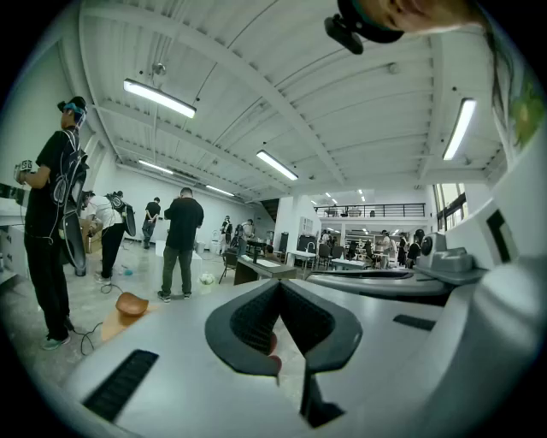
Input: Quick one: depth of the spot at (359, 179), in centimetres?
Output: 294.1 cm.
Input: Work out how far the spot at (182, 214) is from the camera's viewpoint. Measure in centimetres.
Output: 141.9 cm.
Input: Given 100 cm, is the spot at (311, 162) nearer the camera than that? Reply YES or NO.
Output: NO.
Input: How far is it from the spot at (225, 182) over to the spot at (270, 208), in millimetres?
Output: 1972 mm.
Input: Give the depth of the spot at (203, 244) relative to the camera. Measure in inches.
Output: 188.9 in.
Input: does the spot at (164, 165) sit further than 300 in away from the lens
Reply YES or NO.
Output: NO.
